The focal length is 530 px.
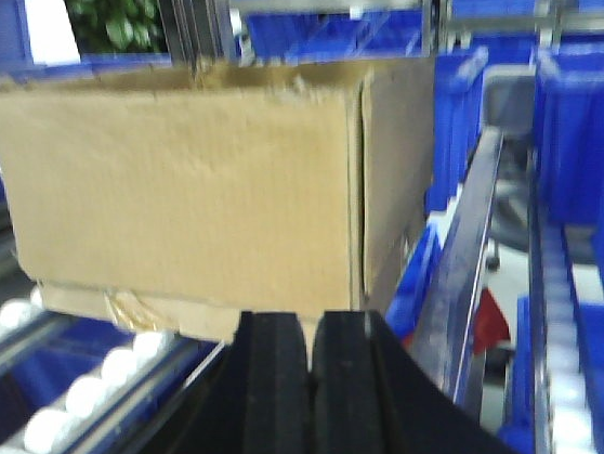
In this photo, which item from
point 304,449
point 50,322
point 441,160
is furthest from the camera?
point 441,160

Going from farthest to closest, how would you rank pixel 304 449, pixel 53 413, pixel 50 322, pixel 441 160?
pixel 441 160, pixel 50 322, pixel 53 413, pixel 304 449

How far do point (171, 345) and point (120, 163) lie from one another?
16.0 centimetres

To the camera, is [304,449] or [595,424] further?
[595,424]

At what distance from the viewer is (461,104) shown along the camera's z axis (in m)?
0.636

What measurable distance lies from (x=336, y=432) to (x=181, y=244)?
0.331 metres

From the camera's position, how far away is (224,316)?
411mm

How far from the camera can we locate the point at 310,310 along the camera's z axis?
378 millimetres

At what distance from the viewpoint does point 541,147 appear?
0.669 m

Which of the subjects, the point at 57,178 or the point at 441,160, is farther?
the point at 441,160

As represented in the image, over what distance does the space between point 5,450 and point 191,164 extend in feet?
0.710

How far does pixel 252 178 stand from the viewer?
354 mm

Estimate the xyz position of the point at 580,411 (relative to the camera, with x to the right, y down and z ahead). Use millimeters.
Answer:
(187, 123, 366)

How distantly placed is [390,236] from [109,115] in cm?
22.9

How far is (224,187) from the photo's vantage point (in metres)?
0.365

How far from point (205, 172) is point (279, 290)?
0.098 metres

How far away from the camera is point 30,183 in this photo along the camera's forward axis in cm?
42.9

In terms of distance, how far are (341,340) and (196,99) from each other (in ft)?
0.903

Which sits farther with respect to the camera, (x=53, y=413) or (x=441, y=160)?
(x=441, y=160)

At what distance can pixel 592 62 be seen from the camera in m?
0.787

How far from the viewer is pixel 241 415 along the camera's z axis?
8.3 cm

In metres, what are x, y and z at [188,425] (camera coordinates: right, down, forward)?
(-0.016, 0.029, 0.079)

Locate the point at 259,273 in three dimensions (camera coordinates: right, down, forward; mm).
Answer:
(-30, 33, 383)
